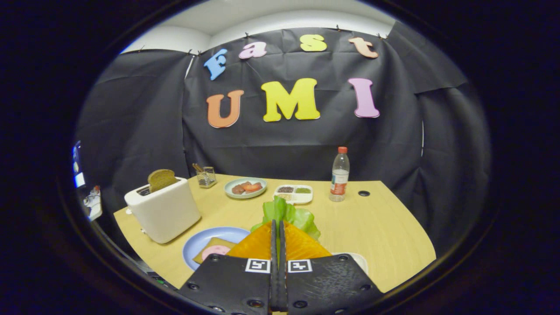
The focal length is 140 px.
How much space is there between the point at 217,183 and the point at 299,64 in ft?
3.394

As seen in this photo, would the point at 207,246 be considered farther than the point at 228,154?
No

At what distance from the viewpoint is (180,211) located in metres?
0.302

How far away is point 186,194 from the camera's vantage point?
33.5cm

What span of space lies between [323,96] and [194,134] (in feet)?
3.277

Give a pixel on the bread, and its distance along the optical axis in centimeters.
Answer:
[219, 246], 23.5 centimeters

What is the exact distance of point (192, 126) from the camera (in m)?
0.935

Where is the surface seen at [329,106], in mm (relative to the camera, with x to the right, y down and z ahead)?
(273, -370, 765)

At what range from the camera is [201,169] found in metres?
0.649

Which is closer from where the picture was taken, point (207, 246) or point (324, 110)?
point (207, 246)

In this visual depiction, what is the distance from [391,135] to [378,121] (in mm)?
139

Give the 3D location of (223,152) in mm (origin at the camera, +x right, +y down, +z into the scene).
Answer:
(-446, -67, 968)

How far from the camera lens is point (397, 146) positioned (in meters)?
0.686

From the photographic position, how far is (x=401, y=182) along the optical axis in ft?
2.358

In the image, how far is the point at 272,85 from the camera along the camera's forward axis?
80.6 centimetres

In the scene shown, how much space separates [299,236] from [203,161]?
1140 mm

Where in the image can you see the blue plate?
[197, 245]

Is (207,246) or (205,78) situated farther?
(205,78)

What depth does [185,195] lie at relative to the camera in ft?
1.084

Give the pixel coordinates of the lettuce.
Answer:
(288, 215)
